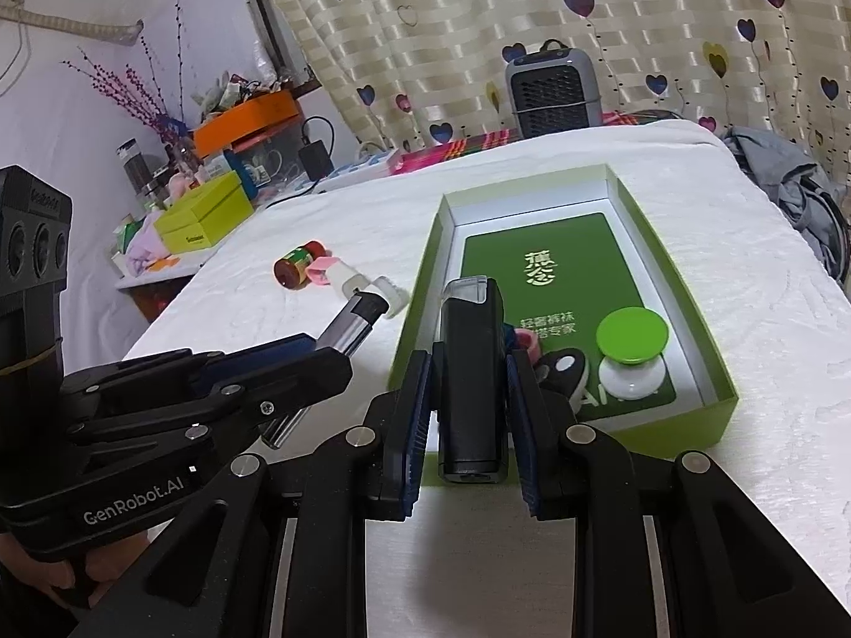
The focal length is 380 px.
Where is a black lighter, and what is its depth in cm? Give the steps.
Position in the image: (471, 378)
Opposite edges: (440, 379), (506, 379)
Span in pixels = 506 - 440 = 66 px
True span ~ 1.9 cm
Distance from the camera = focal length * true span / span in pixels = 380 * 1.9 / 66 = 10.9 cm
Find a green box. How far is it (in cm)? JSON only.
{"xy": [685, 341], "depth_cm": 16.6}
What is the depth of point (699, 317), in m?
0.14
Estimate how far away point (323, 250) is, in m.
0.38
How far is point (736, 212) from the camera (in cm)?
24.5
